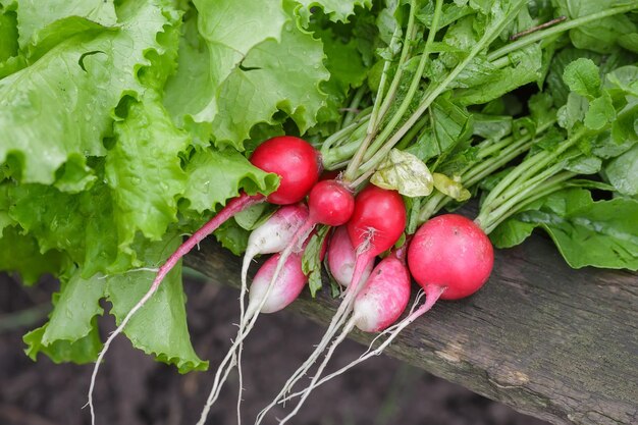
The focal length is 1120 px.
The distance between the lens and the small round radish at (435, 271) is 41 centimetres.
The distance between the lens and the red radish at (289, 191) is 41 centimetres.
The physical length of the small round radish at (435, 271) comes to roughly 9 centimetres.
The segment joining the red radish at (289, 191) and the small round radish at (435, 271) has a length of 6 centimetres.
